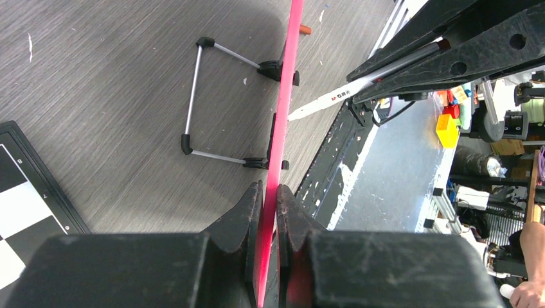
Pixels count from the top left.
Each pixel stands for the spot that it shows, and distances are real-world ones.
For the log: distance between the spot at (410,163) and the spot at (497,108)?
81.0 cm.
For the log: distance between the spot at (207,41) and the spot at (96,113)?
16.5 cm.
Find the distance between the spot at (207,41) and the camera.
36.5 cm.
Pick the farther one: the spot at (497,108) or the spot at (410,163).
The spot at (497,108).
